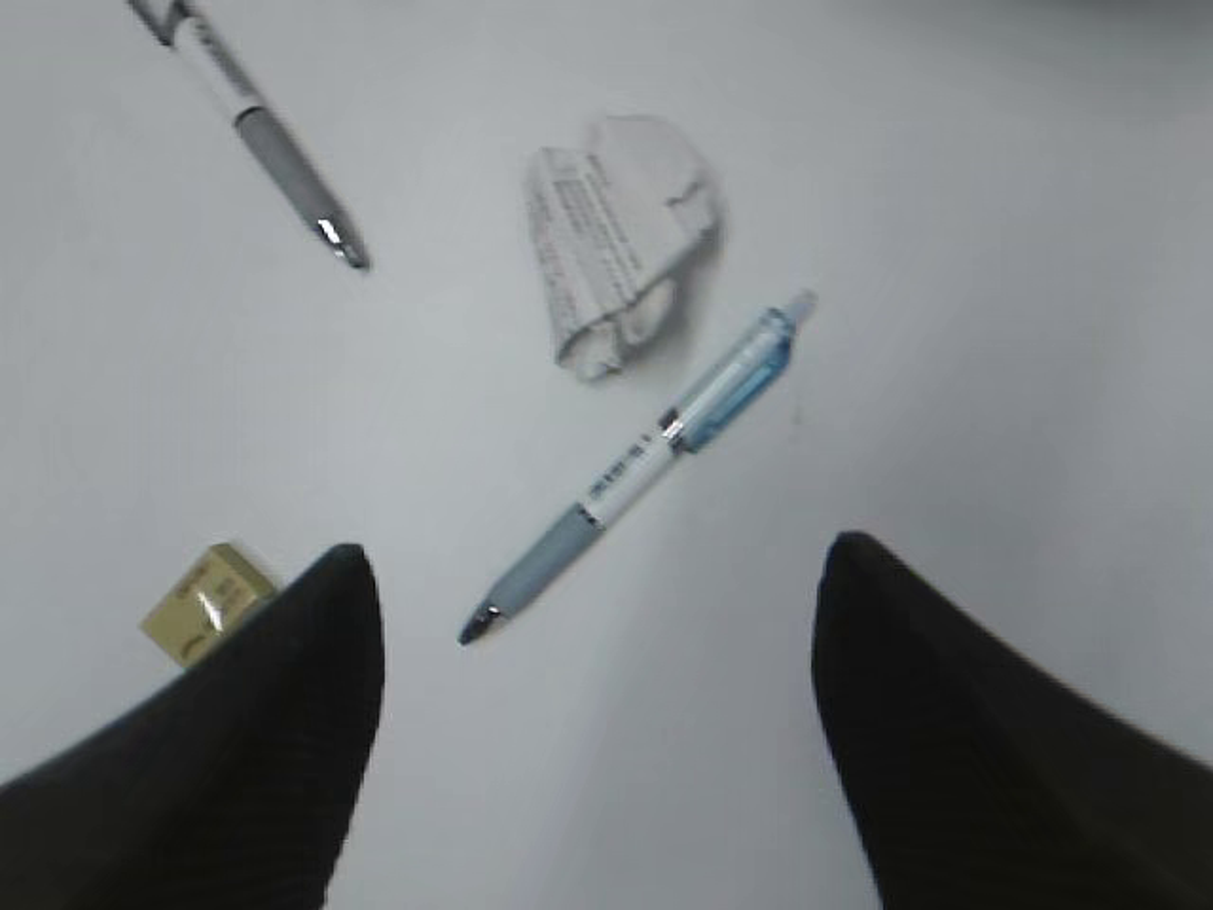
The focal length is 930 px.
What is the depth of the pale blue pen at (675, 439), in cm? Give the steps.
Real size ≈ 14.2 cm
Edge pixels: (469, 643), (813, 304)
Size in pixels = √((813 − 469)² + (643 − 304)²) = 483 px
Depth = focal length × real size / size in pixels = 930 × 14.2 / 483 = 27.3 cm
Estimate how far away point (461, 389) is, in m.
0.28
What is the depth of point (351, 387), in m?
0.28
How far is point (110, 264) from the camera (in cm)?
28.1
